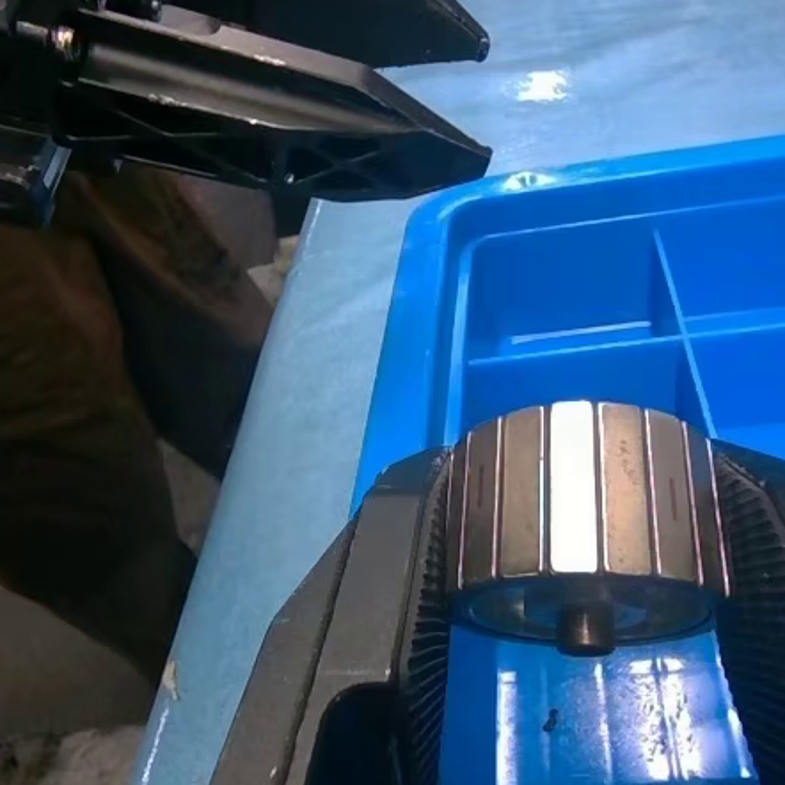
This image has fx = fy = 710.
The roller: how wide? 3.2 centimetres.
